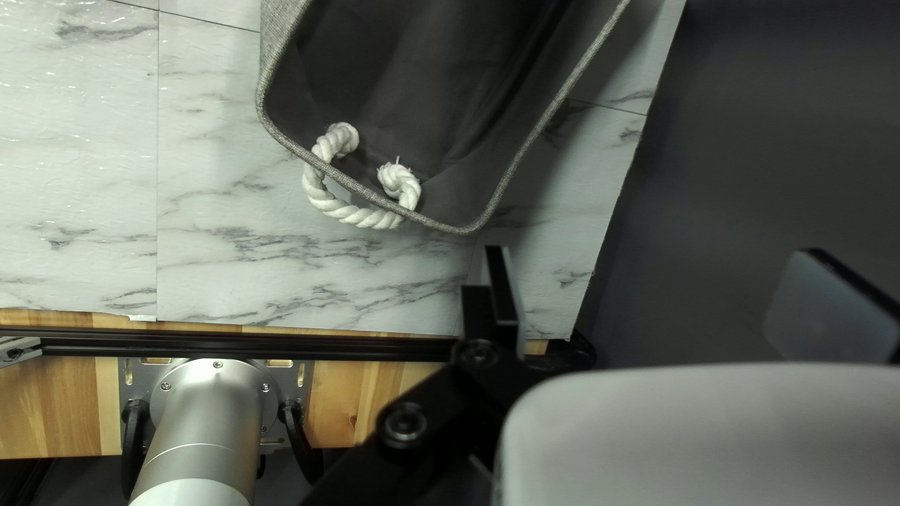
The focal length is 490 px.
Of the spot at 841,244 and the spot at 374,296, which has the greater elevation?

the spot at 841,244

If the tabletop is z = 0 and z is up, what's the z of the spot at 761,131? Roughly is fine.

about 118 millimeters

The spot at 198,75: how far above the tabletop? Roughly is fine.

about 0 millimeters

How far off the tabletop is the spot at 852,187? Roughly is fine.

about 204 millimeters

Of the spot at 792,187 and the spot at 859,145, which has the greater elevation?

the spot at 859,145

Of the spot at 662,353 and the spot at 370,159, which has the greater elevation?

the spot at 662,353

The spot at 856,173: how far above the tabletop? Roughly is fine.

about 203 millimeters

